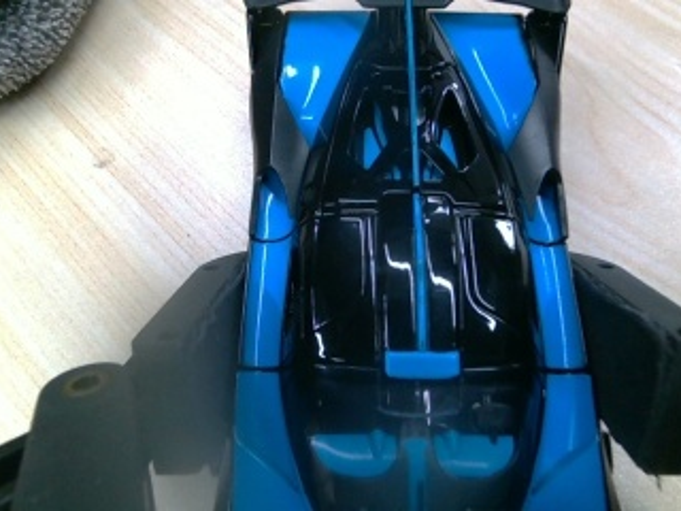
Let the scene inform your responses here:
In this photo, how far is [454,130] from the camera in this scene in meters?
0.080

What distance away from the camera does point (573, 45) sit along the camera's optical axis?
13.0 cm

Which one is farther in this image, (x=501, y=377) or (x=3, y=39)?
(x=3, y=39)

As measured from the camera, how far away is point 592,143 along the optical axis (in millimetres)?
120

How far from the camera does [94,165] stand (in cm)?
12.5

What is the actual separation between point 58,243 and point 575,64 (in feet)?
0.483

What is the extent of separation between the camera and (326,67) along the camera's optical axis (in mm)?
83

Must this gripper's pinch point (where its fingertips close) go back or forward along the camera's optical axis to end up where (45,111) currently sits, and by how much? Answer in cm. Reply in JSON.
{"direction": "forward", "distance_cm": 2.0}

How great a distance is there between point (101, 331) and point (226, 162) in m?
0.051

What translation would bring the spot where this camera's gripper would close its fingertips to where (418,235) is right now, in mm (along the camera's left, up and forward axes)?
(1, 10, -36)

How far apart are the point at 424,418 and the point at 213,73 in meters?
0.111

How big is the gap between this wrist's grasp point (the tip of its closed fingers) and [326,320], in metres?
0.040

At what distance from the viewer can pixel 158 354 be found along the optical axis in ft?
0.212

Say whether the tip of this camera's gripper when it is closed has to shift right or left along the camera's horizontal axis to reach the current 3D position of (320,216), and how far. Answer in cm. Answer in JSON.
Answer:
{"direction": "left", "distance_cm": 1.7}

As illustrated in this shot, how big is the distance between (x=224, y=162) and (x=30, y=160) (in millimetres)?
53

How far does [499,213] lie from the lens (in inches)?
3.02

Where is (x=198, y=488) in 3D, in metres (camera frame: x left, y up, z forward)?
(0.025, -0.042, 0.084)

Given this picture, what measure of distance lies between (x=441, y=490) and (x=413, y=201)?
46 mm

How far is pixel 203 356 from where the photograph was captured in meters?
0.070

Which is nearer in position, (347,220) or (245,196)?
(347,220)

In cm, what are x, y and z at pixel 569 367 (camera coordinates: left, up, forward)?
(-3.7, -1.8, 7.2)

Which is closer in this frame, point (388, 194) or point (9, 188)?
point (388, 194)

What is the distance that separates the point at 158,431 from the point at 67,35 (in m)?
0.118

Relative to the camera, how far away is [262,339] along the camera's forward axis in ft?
0.250

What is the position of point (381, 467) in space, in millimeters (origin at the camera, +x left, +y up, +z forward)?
(-6, -32, 70)
